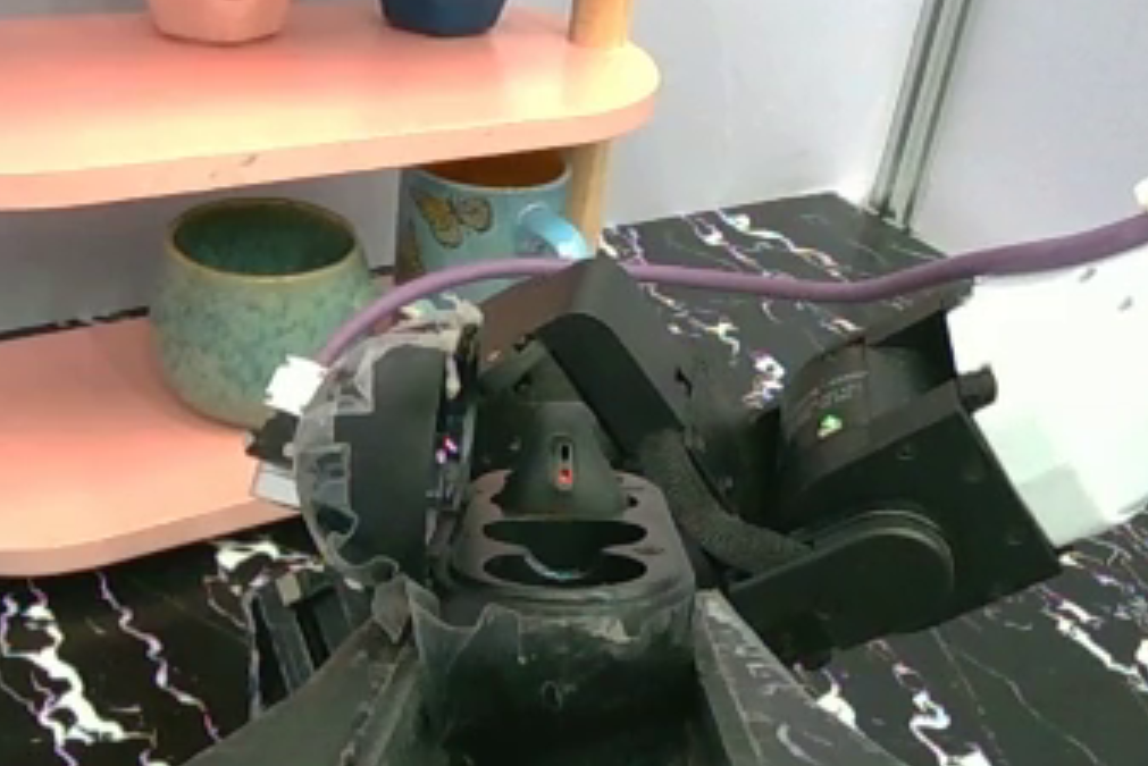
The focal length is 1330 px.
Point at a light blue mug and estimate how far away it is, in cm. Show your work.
Location: (478, 209)
Endpoints: (401, 222), (564, 205)
Span in pixels = √((564 - 401)² + (222 - 205)²) = 164 px
Actual span ≈ 8.1 cm
Depth = focal length · actual span / span in pixels = 1330 · 8.1 / 164 = 65.7 cm
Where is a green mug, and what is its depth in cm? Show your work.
Location: (267, 274)
Endpoints: (169, 380), (316, 210)
Span in pixels = √((316 - 169)² + (380 - 210)²) = 225 px
Actual span ≈ 10.9 cm
Depth = focal length · actual span / span in pixels = 1330 · 10.9 / 225 = 64.4 cm
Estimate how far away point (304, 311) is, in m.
0.605
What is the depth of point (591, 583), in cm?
12.5
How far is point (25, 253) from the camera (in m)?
0.720
